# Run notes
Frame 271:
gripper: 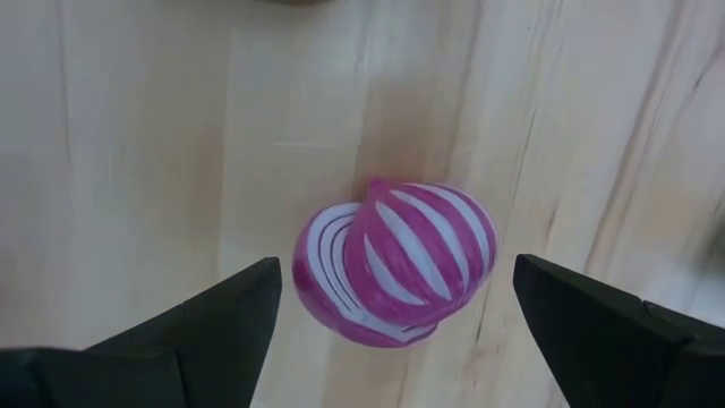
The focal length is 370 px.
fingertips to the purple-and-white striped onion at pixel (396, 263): 0.9 cm
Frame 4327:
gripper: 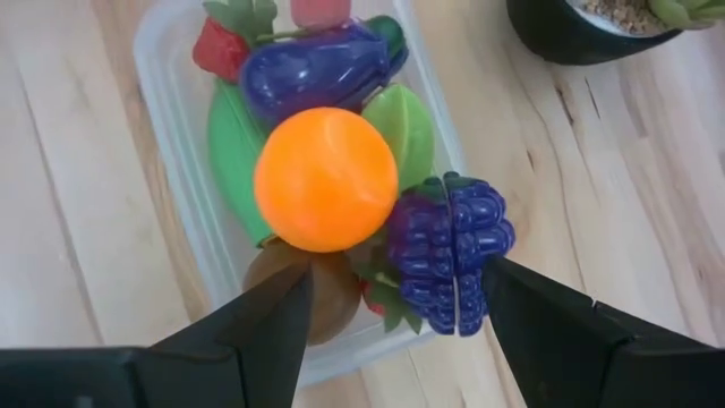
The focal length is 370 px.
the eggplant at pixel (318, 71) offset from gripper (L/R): Left by 2.8 cm
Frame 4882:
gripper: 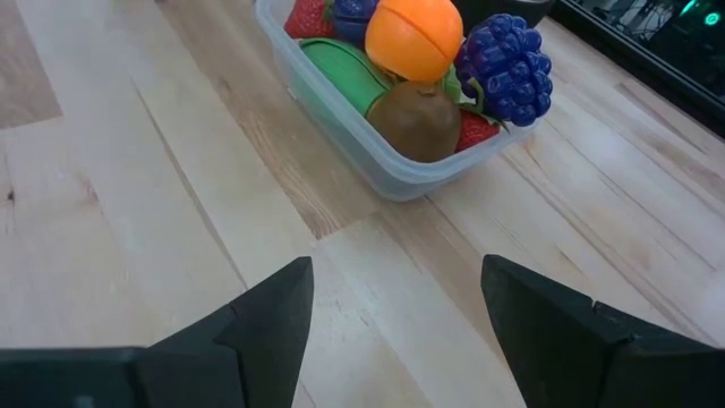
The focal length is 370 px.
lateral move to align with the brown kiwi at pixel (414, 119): Right by 1.5 cm
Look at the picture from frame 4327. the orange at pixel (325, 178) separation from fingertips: 3.7 cm
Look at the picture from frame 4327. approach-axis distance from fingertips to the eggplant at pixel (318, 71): 5.2 cm
